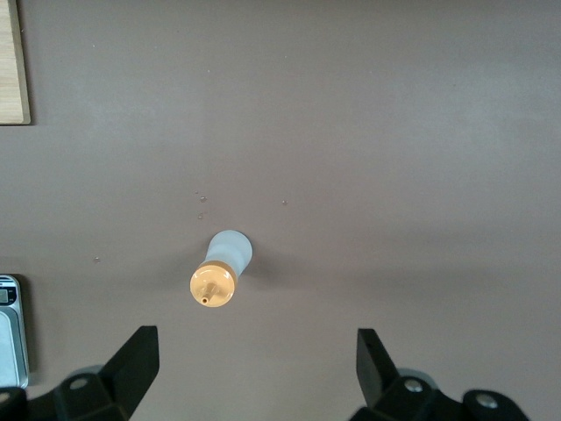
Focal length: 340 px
Distance of point (3,304) from the lens? Roughly is fine. Tell me briefly.
=> Somewhere near 0.55 m.
Distance of point (338,196) from the lens? Roughly is fine. Tell me briefly.
=> Somewhere near 0.54 m.
Distance of point (228,96) from the lens? Roughly is fine. Tell me briefly.
=> Somewhere near 0.52 m.
Distance of point (217,216) from the lens? Roughly is fine. Tell me briefly.
=> Somewhere near 0.55 m.
